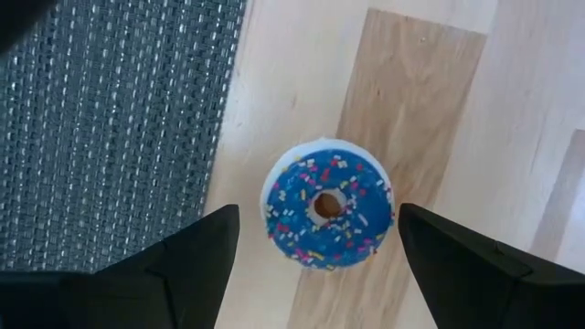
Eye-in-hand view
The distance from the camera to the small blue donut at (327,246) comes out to 4.2 in.
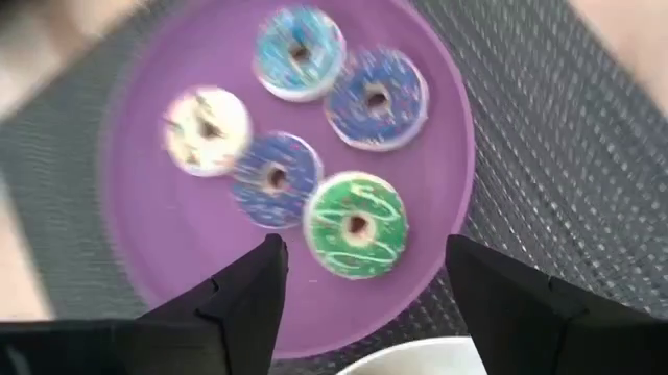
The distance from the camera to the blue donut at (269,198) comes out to 6.7 in.
